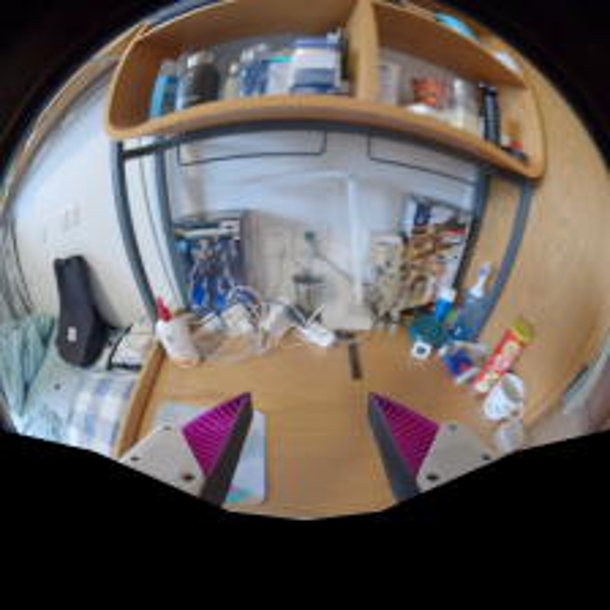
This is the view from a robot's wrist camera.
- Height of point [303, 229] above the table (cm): 24.4
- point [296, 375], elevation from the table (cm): 0.0
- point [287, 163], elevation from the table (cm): 42.2
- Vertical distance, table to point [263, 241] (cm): 21.1
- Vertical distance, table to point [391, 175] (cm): 41.0
